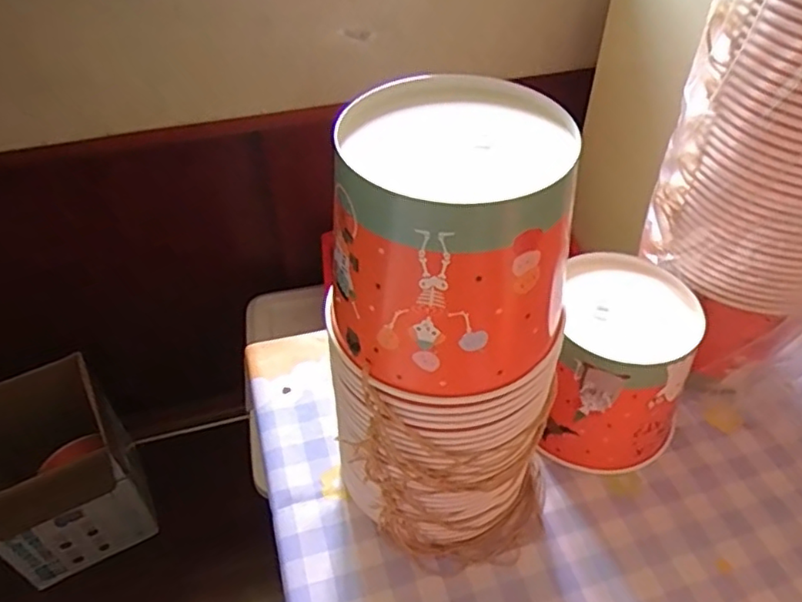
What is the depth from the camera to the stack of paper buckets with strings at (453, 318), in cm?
42.4
